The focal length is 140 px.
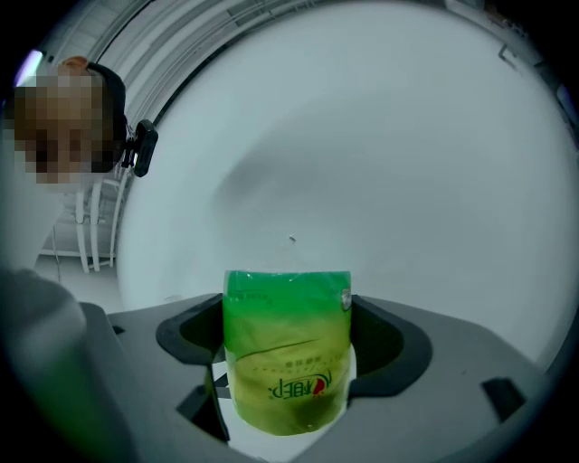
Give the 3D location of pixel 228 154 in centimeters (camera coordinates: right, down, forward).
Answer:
(-11.8, -15.0, 23.6)

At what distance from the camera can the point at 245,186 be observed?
0.703 feet

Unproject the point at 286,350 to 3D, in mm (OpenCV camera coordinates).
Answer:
(-1, 54, 50)

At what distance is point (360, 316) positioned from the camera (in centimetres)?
5.8

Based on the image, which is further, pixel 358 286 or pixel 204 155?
pixel 204 155

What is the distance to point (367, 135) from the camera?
146 millimetres

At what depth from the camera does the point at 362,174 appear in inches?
5.91

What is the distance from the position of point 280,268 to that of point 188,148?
0.416 meters

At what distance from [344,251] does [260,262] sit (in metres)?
0.119

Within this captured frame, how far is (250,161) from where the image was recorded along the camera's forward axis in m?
0.214

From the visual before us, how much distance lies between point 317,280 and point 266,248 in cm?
14.2

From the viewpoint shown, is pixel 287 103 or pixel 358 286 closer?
pixel 358 286

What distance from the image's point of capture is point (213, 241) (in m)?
0.238

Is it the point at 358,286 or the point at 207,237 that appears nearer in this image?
the point at 358,286

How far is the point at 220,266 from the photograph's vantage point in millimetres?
230

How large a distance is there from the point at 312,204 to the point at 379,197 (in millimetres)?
82

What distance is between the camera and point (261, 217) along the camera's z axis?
0.200 meters
